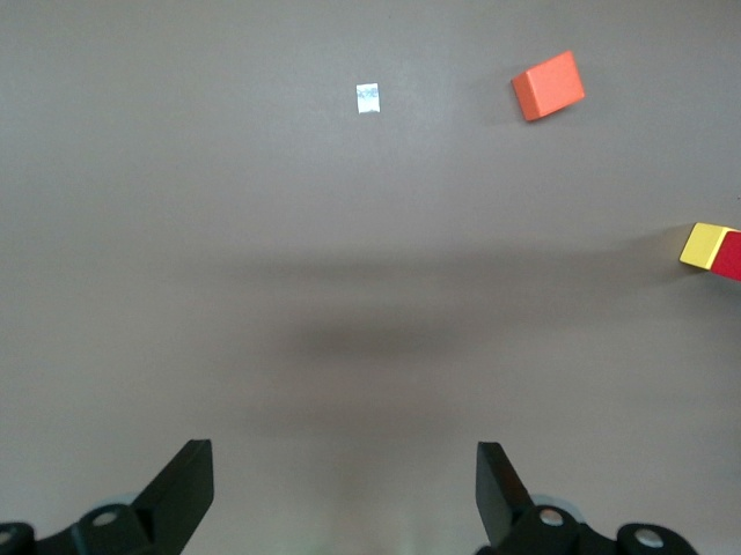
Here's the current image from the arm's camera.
To center on the red block @ (549,86), the arm must translate right.
Along the gripper's pointing direction, the red block @ (549,86) lies ahead of the fingertips by 31 centimeters.
In the eye-in-hand camera, the up/down gap between the gripper's aim and the red block @ (549,86) is 24 centimeters up.
